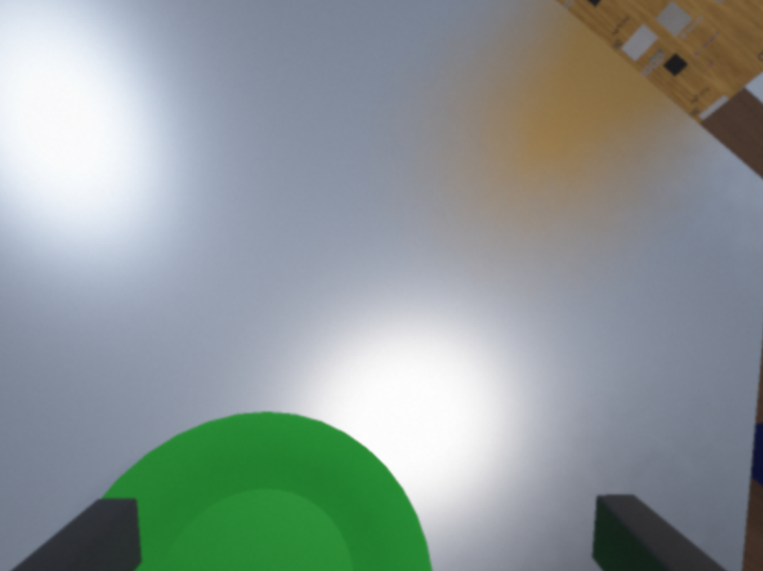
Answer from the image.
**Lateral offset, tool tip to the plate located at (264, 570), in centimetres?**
Maybe 5.7 centimetres to the left.

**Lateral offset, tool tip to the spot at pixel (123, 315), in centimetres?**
Maybe 15.1 centimetres to the left.

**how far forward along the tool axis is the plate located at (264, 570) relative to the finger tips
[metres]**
About 0.135 metres along the axis.

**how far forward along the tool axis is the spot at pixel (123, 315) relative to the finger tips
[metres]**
0.186 metres ahead.

